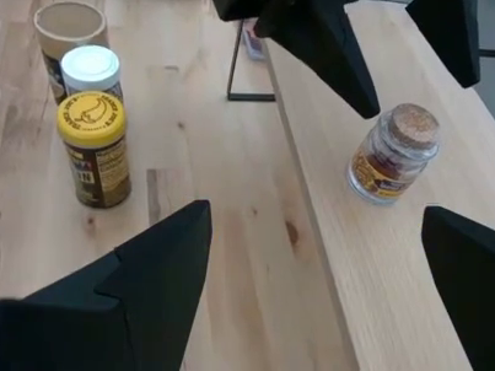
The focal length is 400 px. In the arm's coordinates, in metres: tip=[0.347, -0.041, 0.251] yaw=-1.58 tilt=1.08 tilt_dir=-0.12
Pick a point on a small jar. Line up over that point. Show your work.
Small jar: pixel (398, 149)
Where the gripper would land: below the picture
Gap right in the picture ≈ 0.070 m
Gap up in the picture ≈ 0.094 m
Picture right, in the arm's axes = (cos(yaw), sin(yaw)) = (cos(-1.58), sin(-1.58)) = (-0.009, -1.000)
Picture up, in the arm's axes = (-sin(yaw), cos(yaw)) = (1.000, -0.009)
Move = gap right × picture right + gap up × picture up = 0.070 × (-0.009, -1.000) + 0.094 × (1.000, -0.009) = (0.093, -0.071) m
Goal = tip + move = (0.347, -0.041) + (0.093, -0.071) = (0.440, -0.112) m
Length of the move = √(0.093² + (-0.071)²) = 0.117 m
Lined up to begin with (within 0.02 m)? 0.117 ≥ 0.02, so no
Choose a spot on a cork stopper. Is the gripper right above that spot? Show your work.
Cork stopper: pixel (412, 121)
Where the gripper would land: below the picture
Gap right in the picture ≈ 0.077 m
Gap up in the picture ≈ 0.107 m
Picture right, in the arm's axes = (cos(yaw), sin(yaw)) = (cos(-1.58), sin(-1.58)) = (-0.009, -1.000)
Picture up, in the arm's axes = (-sin(yaw), cos(yaw)) = (1.000, -0.009)
Move = gap right × picture right + gap up × picture up = 0.077 × (-0.009, -1.000) + 0.107 × (1.000, -0.009) = (0.106, -0.078) m
Goal = tip + move = (0.347, -0.041) + (0.106, -0.078) = (0.453, -0.119) m
Length of the move = √(0.106² + (-0.078)²) = 0.132 m
Lined up (within 0.02 m)? 0.132 ≥ 0.02, so no
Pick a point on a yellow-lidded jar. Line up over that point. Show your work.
Yellow-lidded jar: pixel (90, 114)
Where the gripper would land: below the picture
Gap right in the picture ≈ -0.127 m
Gap up in the picture ≈ 0.157 m
Picture right, in the arm's axes = (cos(yaw), sin(yaw)) = (cos(-1.58), sin(-1.58)) = (-0.009, -1.000)
Picture up, in the arm's axes = (-sin(yaw), cos(yaw)) = (1.000, -0.009)
Move = gap right × picture right + gap up × picture up = -0.127 × (-0.009, -1.000) + 0.157 × (1.000, -0.009) = (0.158, 0.126) m
Goal = tip + move = (0.347, -0.041) + (0.158, 0.126) = (0.505, 0.085) m
Length of the move = √(0.158² + 0.126²) = 0.202 m
Lined up to begin with (within 0.02 m)? 0.202 ≥ 0.02, so no
